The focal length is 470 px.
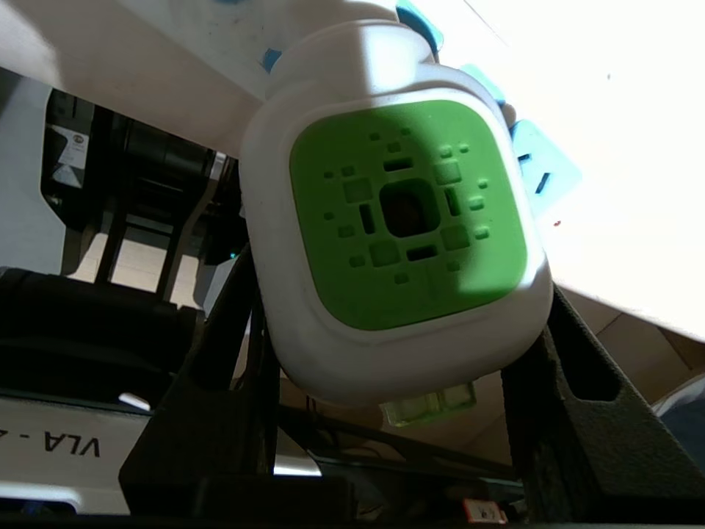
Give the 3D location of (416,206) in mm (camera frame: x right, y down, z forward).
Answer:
(11, -10, 86)

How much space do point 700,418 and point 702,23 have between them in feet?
4.394

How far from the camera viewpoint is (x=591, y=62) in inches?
5.80

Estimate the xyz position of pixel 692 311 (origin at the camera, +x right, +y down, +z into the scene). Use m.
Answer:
(0.160, 0.022, 0.224)

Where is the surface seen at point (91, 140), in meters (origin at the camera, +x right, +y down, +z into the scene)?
(-0.395, -0.186, 0.705)

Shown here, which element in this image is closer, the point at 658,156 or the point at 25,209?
the point at 658,156

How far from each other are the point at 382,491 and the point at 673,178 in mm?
314

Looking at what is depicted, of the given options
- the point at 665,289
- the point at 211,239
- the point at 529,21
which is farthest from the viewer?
the point at 211,239

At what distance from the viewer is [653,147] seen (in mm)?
167

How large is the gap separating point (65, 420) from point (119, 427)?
0.032m

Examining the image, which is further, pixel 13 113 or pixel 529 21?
pixel 13 113

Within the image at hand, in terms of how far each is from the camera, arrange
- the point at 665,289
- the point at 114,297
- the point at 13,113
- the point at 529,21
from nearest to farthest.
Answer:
the point at 529,21
the point at 665,289
the point at 114,297
the point at 13,113

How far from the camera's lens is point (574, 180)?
17.3cm

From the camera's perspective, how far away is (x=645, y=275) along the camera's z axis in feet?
0.672

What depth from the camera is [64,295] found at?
37.3cm

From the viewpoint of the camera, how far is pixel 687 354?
126.8 centimetres

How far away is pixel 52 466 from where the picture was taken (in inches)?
10.69

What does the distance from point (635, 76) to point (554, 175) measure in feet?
0.126

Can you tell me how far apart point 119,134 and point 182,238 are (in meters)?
0.181

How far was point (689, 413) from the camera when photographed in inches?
46.59

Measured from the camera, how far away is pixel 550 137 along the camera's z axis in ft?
0.536

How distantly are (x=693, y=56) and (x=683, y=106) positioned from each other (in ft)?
0.054

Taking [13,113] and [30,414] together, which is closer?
[30,414]
